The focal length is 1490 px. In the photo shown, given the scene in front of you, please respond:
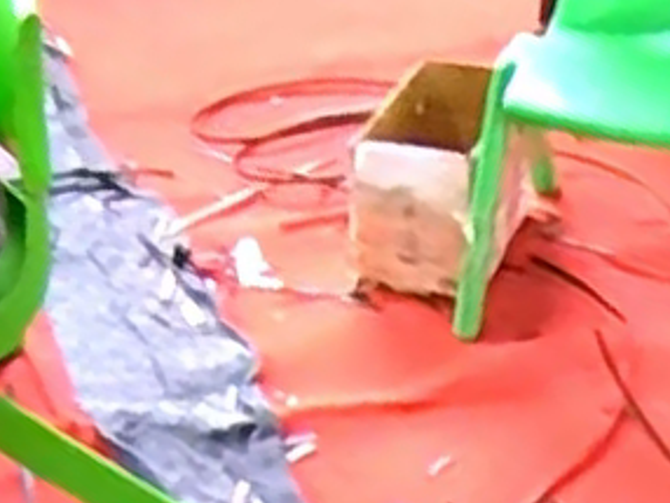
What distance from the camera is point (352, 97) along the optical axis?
202.2 centimetres

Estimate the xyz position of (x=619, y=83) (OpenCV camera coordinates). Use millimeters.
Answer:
(283, -169, 1519)

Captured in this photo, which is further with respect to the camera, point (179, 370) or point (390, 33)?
point (390, 33)

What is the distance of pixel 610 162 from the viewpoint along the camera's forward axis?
5.866ft

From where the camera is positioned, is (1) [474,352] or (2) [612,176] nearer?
(1) [474,352]

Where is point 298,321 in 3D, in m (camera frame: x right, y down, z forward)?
(-0.038, 0.073, 1.561)

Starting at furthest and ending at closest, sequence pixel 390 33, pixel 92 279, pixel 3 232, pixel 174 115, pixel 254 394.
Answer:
pixel 390 33, pixel 174 115, pixel 92 279, pixel 254 394, pixel 3 232

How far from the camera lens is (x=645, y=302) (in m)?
1.544

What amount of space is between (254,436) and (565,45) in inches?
20.12

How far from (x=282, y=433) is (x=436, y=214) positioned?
0.294 metres

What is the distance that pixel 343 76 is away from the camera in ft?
6.941

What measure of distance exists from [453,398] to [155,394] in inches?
11.39

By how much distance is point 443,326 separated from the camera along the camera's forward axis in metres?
1.554

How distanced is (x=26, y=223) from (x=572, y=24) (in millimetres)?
645

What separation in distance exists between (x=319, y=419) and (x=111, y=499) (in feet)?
1.041

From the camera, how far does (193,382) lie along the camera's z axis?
146.6 centimetres

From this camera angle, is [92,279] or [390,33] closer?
[92,279]

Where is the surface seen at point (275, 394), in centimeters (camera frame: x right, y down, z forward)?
(-5.9, 14.0, 146.3)

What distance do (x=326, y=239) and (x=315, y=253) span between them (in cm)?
3.0

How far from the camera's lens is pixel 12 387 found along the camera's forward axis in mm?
1504

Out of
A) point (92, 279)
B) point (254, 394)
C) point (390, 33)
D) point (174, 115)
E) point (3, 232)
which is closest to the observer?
point (3, 232)

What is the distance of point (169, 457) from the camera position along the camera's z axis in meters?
1.363

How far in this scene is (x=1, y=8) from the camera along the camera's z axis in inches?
42.27
